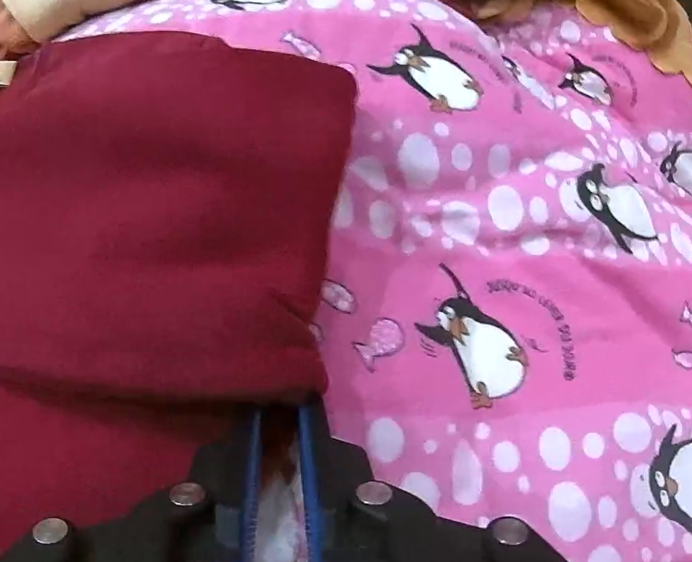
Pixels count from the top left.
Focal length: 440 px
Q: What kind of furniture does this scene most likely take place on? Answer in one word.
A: Bed
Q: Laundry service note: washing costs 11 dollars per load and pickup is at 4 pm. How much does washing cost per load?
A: Washing costs 11 dollars per load.
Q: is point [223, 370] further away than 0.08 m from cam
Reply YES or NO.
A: YES.
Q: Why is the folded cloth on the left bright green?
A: It's maroon, not green.
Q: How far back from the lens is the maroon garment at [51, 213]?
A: 0.142 m or so.
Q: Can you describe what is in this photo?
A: A piece of folded maroon cloth lies on pink fabric printed with penguins, fish and pale dots. A dark gripper with blue strips on its inner edges reaches in from the bottom, close to the edge of the cloth.
